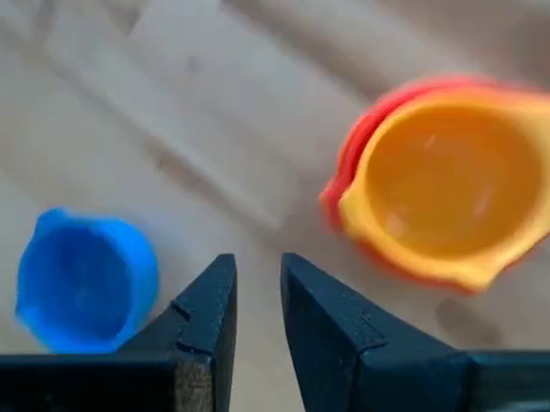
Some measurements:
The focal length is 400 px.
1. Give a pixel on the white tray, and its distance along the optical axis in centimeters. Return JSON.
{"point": null, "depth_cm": null}
